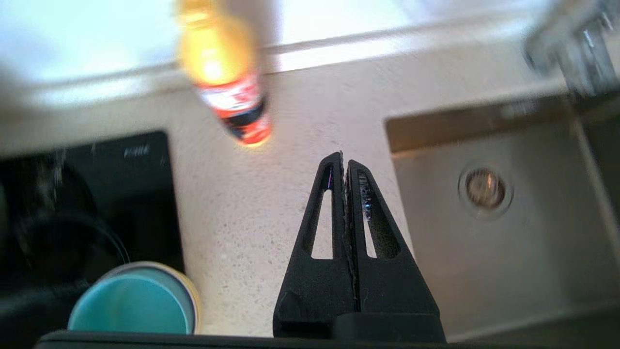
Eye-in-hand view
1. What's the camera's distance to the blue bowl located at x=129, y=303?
~0.339 m
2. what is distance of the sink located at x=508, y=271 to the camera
~0.605 m
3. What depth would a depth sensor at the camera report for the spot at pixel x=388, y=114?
~0.442 m
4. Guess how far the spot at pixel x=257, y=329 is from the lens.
~0.372 m
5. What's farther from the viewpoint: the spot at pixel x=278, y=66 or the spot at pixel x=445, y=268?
The spot at pixel x=445, y=268
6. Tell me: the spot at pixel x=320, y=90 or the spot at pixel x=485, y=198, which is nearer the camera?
The spot at pixel x=320, y=90
